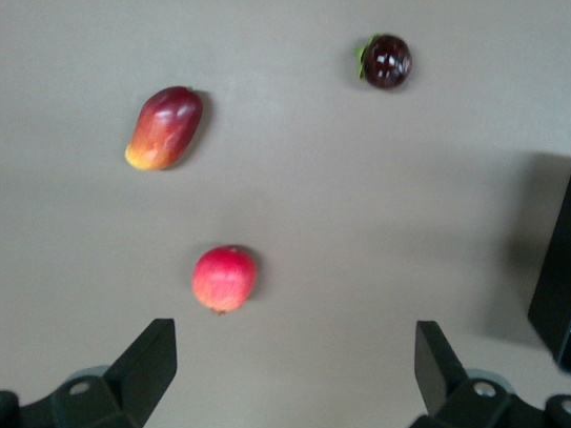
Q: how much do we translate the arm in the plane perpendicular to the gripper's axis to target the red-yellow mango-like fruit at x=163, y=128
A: Translate 176 millimetres to the left and 103 millimetres up.
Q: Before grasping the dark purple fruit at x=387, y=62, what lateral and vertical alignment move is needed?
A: 84 millimetres to the right and 175 millimetres up should do it.
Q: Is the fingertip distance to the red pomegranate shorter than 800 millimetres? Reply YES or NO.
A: YES
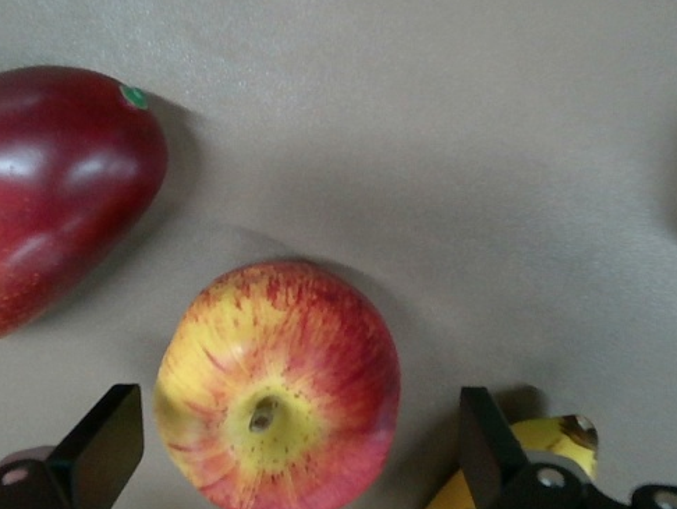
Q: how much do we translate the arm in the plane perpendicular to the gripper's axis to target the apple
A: Translate 5 millimetres to the left and 16 millimetres up.
